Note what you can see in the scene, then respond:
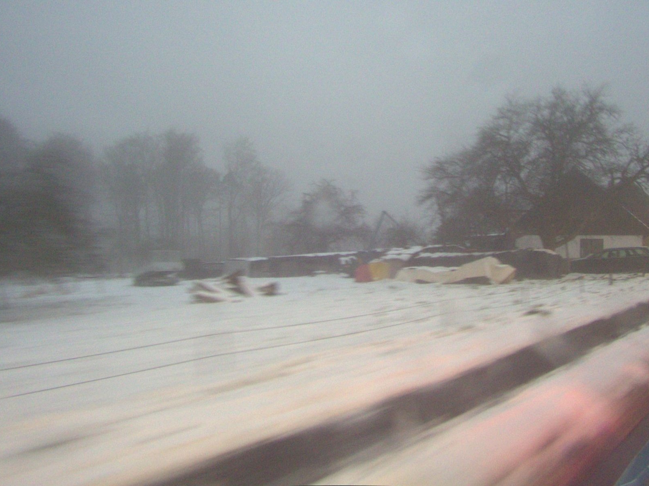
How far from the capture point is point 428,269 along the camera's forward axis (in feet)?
61.9

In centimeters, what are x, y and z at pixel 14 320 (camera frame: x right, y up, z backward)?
(-804, -196, -1086)

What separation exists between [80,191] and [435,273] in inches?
571

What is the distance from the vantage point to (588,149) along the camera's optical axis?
22.2 m

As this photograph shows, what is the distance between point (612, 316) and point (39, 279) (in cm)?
1430

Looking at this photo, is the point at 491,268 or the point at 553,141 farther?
the point at 553,141

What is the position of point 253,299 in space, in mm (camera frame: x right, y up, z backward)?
(-2309, -1808, -13366)

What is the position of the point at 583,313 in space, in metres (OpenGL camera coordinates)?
(4.64, -1.21, -7.03)

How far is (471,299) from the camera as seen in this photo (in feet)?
32.5

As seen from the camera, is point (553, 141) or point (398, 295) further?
point (553, 141)

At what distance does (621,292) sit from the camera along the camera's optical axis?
955cm

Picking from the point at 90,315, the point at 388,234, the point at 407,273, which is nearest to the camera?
the point at 90,315

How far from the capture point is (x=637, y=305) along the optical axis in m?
8.45

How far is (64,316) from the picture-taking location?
11.7m

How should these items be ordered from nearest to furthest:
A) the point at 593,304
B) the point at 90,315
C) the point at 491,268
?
the point at 593,304, the point at 90,315, the point at 491,268

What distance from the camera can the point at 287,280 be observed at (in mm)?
24786

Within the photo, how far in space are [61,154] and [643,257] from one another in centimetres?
2481

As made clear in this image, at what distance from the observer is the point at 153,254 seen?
2429 cm

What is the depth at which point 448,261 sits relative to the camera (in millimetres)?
22081

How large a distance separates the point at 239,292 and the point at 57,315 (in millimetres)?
5499

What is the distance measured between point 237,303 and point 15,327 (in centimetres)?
534

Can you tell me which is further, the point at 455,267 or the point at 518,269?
the point at 455,267

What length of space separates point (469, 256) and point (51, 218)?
18.3 metres
